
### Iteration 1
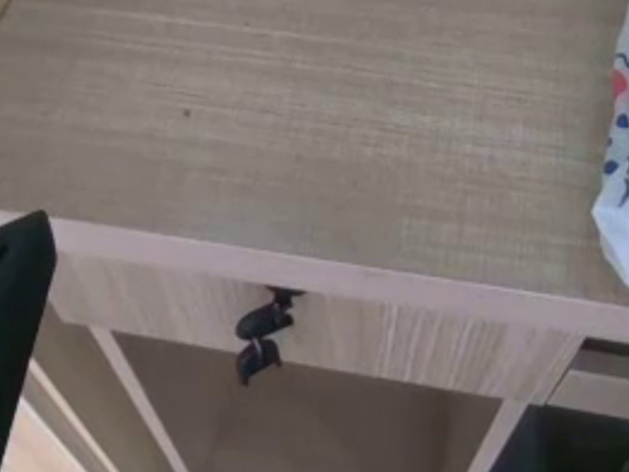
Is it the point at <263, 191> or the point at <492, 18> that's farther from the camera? the point at <492, 18>

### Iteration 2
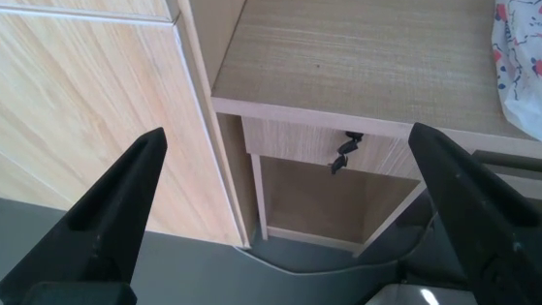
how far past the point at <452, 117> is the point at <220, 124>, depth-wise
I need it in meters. 0.060m
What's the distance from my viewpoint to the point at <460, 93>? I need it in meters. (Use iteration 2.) 0.350m

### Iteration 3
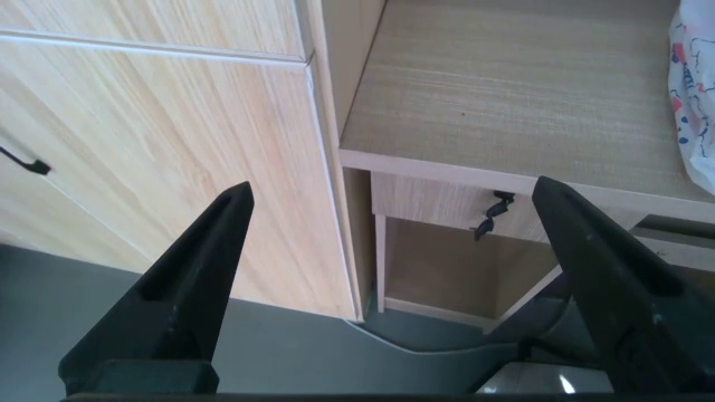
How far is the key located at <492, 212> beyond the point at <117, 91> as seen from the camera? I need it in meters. 0.056m
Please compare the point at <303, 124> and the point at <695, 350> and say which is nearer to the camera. the point at <695, 350>
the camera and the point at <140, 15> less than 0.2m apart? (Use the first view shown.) no
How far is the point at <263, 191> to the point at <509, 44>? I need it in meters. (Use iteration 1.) 0.140m
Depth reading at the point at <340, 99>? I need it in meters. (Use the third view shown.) 0.324m
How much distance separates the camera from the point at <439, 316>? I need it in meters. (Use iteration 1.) 0.363m
